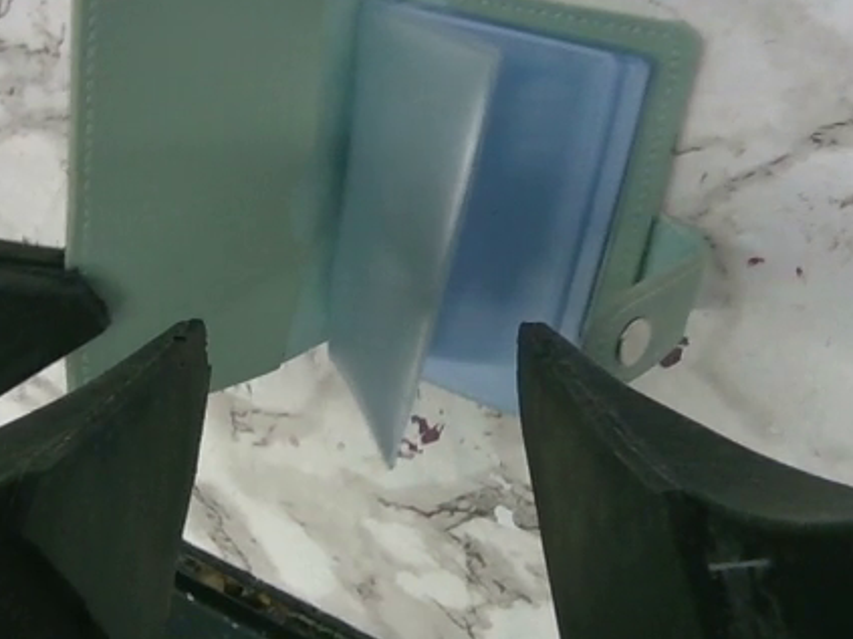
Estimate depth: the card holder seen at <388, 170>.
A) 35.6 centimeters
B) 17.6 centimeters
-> B) 17.6 centimeters
